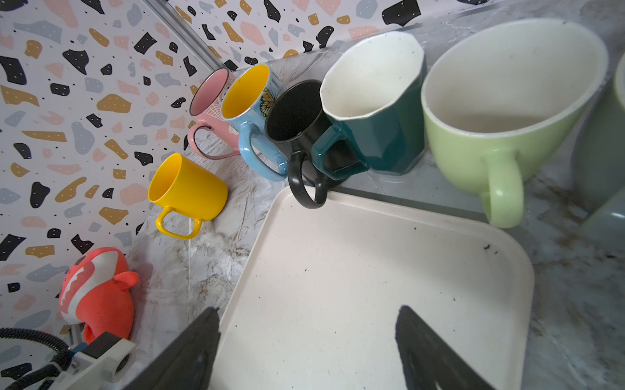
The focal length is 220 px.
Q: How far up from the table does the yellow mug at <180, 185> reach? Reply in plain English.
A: It's 98 millimeters tall.
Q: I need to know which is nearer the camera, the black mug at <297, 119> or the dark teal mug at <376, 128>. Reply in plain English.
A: The dark teal mug is closer.
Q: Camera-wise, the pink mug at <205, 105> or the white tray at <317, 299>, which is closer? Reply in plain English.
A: That's the white tray.
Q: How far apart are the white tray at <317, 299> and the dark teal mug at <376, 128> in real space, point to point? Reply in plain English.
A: Straight line: 175 millimeters.
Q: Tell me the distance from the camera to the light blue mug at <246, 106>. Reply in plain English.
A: That's 314 millimeters.
